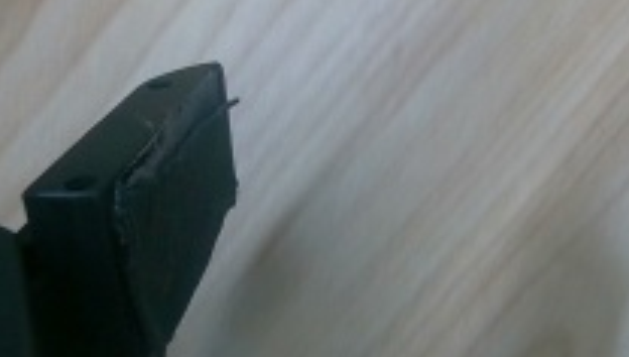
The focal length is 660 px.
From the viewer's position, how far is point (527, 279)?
0.111 meters

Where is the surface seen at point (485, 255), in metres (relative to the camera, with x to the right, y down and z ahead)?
(0.030, 0.013, 0.113)

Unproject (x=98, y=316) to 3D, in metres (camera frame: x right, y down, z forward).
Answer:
(-0.023, 0.015, 0.077)

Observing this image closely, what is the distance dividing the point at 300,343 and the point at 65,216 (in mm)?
51

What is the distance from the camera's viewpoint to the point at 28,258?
76mm

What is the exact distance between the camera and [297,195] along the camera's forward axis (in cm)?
12.0

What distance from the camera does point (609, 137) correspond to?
11.8cm

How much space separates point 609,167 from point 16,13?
120 millimetres

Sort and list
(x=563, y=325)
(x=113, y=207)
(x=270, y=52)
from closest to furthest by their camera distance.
(x=113, y=207) < (x=563, y=325) < (x=270, y=52)

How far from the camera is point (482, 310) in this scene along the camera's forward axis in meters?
0.110

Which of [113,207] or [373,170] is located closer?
[113,207]

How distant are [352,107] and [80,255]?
63mm

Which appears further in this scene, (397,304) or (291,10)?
(291,10)

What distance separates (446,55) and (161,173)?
0.067 meters

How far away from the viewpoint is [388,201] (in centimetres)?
11.8

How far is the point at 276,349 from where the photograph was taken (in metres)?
0.111

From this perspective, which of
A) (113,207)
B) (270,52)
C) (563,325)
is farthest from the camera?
(270,52)

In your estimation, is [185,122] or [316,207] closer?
[185,122]

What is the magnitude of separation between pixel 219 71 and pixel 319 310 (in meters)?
0.043

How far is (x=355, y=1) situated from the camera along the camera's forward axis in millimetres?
133

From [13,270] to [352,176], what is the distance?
0.203 ft

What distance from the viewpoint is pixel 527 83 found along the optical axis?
0.123 m

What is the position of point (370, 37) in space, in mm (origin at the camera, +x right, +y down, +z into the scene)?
(11, -28, 129)
